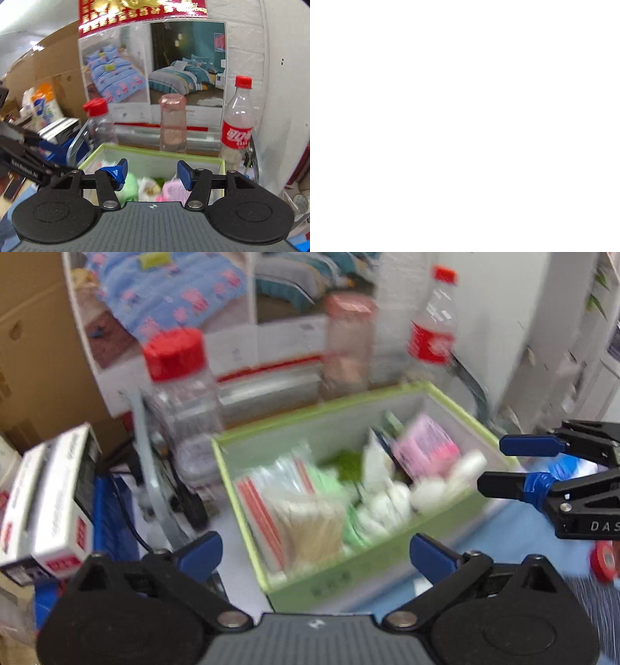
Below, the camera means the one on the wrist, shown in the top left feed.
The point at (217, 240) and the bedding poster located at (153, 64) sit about 0.361 m from each other.
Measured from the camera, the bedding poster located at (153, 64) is 0.337 m away.
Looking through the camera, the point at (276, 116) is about 0.240 m away.
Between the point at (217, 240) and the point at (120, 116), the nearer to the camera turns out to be the point at (217, 240).
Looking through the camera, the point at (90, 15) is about 0.300 m away.
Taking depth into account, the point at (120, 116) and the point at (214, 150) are 0.282 m apart.
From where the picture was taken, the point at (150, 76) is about 0.354 m away.
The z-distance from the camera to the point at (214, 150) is 0.310 m.
